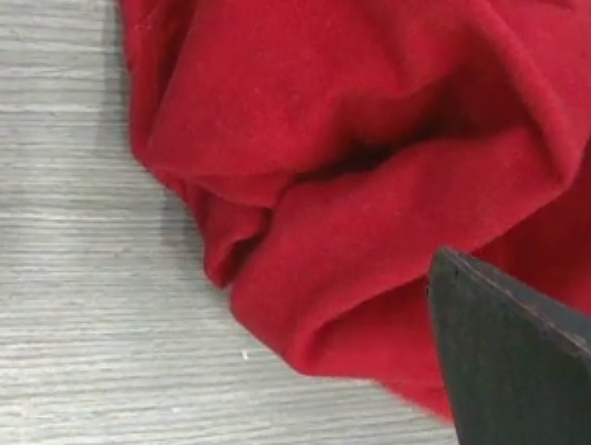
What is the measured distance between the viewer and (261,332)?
0.846ft

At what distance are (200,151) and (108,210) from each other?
0.153ft

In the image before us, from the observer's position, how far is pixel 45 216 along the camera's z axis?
0.25 m

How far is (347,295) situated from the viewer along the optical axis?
0.787ft

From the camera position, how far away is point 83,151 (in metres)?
0.26

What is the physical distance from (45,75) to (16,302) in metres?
0.08

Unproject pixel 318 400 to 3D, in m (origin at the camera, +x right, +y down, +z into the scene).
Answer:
(0.008, 0.068, 0.304)

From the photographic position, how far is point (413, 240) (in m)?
0.23

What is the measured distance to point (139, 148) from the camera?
259mm

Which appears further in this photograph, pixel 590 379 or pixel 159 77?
pixel 159 77

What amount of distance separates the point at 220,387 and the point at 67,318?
6.3 cm

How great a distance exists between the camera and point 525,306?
0.11 metres

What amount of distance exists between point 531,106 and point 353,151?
0.194 ft

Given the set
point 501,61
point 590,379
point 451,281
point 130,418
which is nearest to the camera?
point 590,379

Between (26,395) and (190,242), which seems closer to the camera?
(26,395)

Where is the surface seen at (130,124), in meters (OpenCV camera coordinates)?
(-0.057, -0.034, 0.259)

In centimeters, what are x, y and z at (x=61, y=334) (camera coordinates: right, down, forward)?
(-8.0, 3.8, 25.9)

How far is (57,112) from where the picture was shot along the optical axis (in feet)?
0.83

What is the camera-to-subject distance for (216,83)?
228 mm

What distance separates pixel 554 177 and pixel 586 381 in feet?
0.45

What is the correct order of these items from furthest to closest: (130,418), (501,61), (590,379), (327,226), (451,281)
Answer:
1. (130,418)
2. (327,226)
3. (501,61)
4. (451,281)
5. (590,379)

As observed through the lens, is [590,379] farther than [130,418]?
No

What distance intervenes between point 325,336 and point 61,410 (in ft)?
0.31
